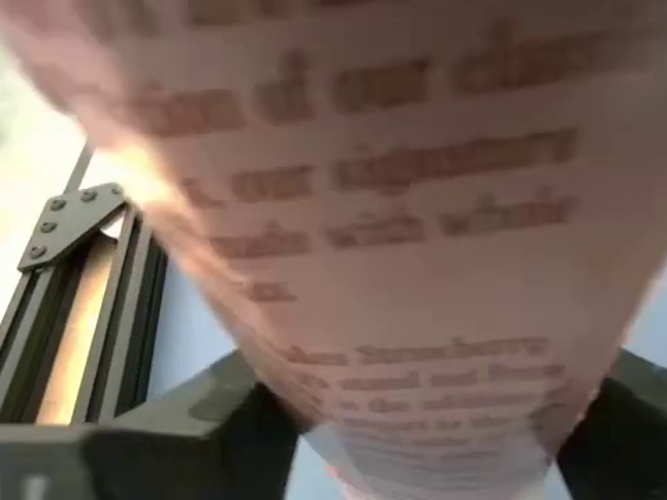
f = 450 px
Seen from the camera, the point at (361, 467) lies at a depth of 0.089 metres.
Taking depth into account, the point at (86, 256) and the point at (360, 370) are 0.278 metres apart.
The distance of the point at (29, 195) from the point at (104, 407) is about 2.190 metres.
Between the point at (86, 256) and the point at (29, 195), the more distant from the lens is the point at (29, 195).
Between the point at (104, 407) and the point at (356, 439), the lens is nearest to the point at (356, 439).
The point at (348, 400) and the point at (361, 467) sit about 0.030 metres from each other.
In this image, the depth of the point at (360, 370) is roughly 0.061 metres.
